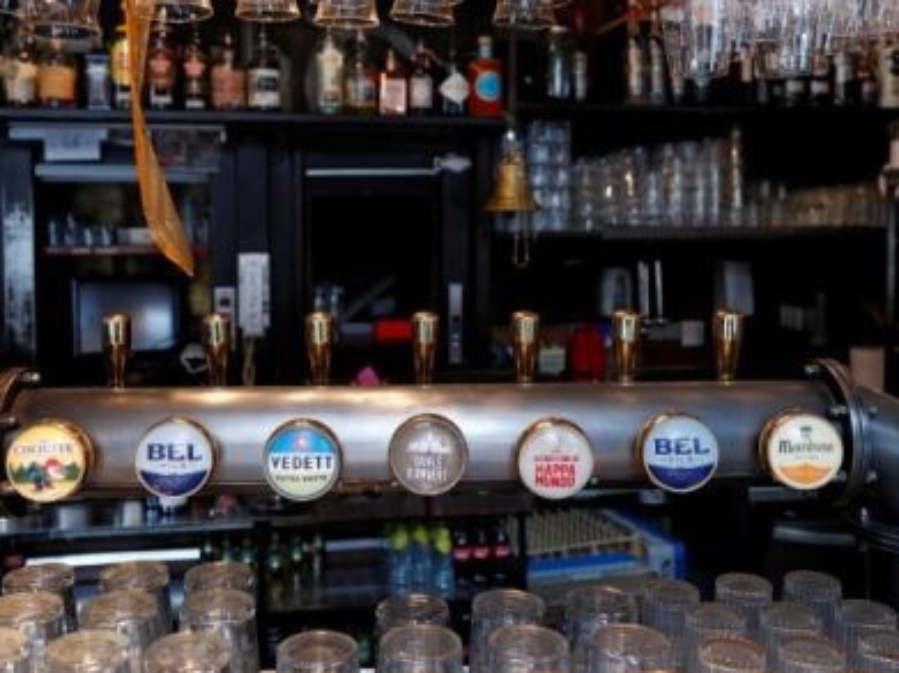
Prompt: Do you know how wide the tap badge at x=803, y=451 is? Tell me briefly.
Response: 8.5 cm wide.

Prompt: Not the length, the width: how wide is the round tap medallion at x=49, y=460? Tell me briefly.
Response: Approximately 8.1 cm.

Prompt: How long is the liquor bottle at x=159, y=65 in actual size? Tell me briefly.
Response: 25.9 cm, roughly.

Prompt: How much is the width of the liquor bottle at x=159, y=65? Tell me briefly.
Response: Probably around 7.7 cm.

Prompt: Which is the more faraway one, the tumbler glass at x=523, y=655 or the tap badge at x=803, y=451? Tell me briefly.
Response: The tap badge.

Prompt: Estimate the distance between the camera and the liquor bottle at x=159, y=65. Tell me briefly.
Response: 261.1 cm, roughly.

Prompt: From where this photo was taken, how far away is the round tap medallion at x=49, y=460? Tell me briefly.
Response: Estimated at 102.6 cm.

